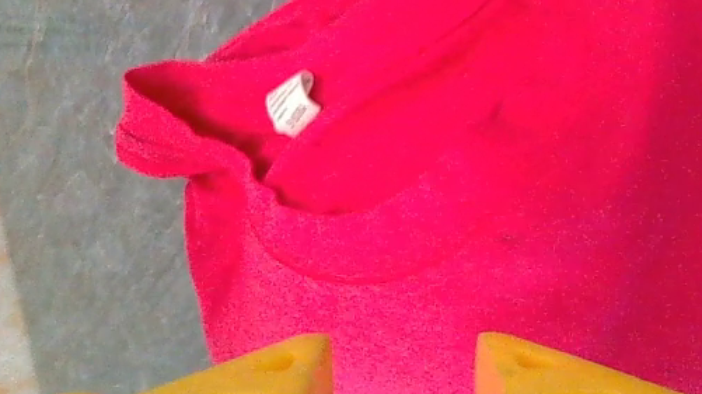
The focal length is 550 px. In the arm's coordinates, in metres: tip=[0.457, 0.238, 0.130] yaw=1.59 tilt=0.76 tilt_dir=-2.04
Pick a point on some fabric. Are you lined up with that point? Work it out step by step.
Fabric: at (597, 185)
Where the gripper would land if lowered vertically: (579, 253)
Error right in the image ~ 0.003 m
Error up in the image ~ 0.019 m
Image right, in the arm's axes = (cos(yaw), sin(yaw)) = (cos(1.59), sin(1.59)) = (-0.019, 1.000)
Image up, in the arm's axes = (-sin(yaw), cos(yaw)) = (-1.000, -0.019)
Move = error right * image right + error up * image up = 0.003 * (-0.019, 1.000) + 0.019 * (-1.000, -0.019) = (-0.019, 0.003) m
Target = tip + move = (0.457, 0.238) + (-0.019, 0.003) = (0.438, 0.241) m
Distance to move = sqrt((-0.019)**2 + 0.003**2) = 0.019 m
Lined up (within 0.02 m)? 0.019 < 0.02, so yes
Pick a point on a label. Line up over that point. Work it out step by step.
Label: at (292, 108)
Where the gripper would land if lowered vertically: (579, 253)
Error right in the image ~ -0.098 m
Error up in the image ~ 0.038 m
Image right, in the arm's axes = (cos(yaw), sin(yaw)) = (cos(1.59), sin(1.59)) = (-0.019, 1.000)
Image up, in the arm's axes = (-sin(yaw), cos(yaw)) = (-1.000, -0.019)
Move = error right * image right + error up * image up = -0.098 * (-0.019, 1.000) + 0.038 * (-1.000, -0.019) = (-0.036, -0.099) m
Target = tip + move = (0.457, 0.238) + (-0.036, -0.099) = (0.421, 0.139) m
Distance to move = sqrt((-0.036)**2 + (-0.099)**2) = 0.105 m
Lined up to begin with (within 0.02 m)? 0.105 >= 0.02, so no
